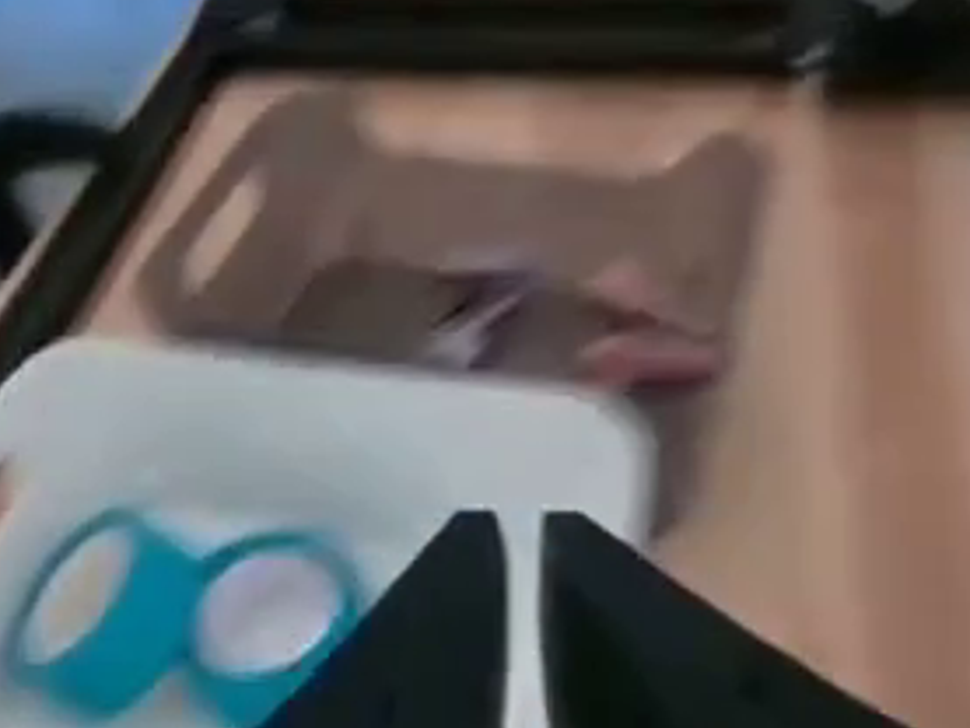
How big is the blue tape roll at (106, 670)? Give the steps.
Actual size ≈ 5.6 cm
Edges: (64, 706), (153, 528)
Apparent size = √((153 - 64)² + (706 - 528)²) = 199 px
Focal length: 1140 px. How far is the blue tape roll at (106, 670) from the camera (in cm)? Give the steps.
Depth = focal length · actual size / apparent size = 1140 · 5.6 / 199 = 32.1 cm
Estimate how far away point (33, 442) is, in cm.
35.8
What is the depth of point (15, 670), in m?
0.333
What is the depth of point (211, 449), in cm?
37.0
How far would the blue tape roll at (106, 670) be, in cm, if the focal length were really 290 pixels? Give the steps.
Depth = focal length · actual size / apparent size = 290 · 5.6 / 199 = 8.2 cm
